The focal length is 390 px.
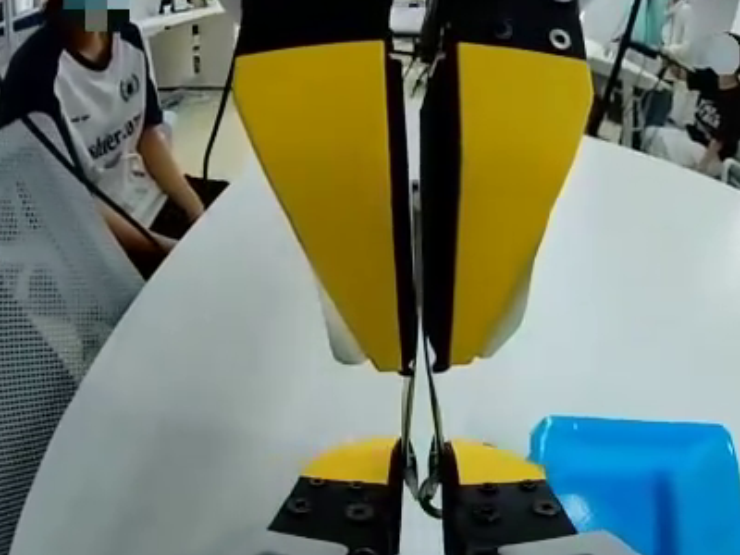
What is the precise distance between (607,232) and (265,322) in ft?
1.088

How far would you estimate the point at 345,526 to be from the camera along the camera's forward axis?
0.218ft

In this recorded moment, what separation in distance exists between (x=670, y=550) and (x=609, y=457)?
77 millimetres

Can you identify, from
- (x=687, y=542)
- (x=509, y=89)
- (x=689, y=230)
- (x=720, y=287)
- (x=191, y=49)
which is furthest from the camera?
(x=191, y=49)

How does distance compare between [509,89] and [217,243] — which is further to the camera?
[217,243]

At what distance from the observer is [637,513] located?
15.0 centimetres

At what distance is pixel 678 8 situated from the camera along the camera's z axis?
1.233 metres

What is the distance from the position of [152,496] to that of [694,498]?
0.956 feet

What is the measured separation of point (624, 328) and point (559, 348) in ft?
0.220

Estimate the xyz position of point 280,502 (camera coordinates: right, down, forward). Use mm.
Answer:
(-48, 110, 168)

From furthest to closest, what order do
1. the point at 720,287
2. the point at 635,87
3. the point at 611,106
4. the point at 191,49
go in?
the point at 191,49 → the point at 611,106 → the point at 635,87 → the point at 720,287

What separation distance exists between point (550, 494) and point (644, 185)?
527 millimetres

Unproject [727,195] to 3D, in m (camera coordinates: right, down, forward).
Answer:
(0.626, -0.145, 0.465)

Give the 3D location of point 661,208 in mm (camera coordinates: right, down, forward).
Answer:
(368, -88, 393)

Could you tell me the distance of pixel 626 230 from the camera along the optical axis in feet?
1.148

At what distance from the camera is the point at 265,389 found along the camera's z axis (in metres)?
0.214

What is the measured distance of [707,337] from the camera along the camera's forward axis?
0.242 m

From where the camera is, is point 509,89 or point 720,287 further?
point 720,287

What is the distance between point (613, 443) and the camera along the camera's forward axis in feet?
0.488

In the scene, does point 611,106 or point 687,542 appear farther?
point 611,106

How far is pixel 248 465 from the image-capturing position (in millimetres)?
181

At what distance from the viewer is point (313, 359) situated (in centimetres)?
23.2

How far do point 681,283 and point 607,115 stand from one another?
1998 mm
